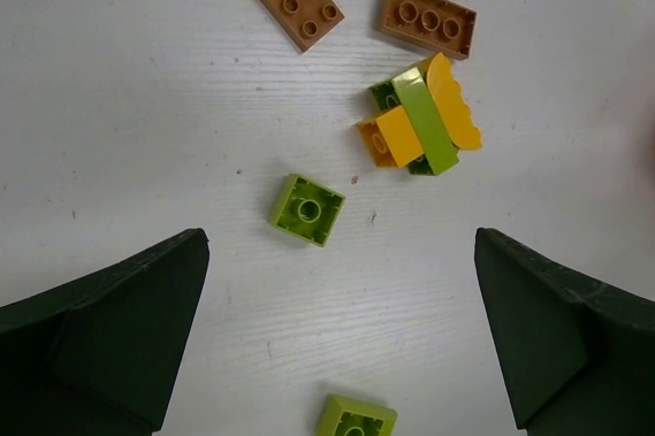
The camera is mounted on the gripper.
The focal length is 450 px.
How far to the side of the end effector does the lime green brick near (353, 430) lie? Right: 0.2 in
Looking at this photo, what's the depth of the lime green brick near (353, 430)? 10.7 in
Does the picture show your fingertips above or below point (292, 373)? Above
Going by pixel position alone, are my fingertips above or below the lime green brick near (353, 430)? Above
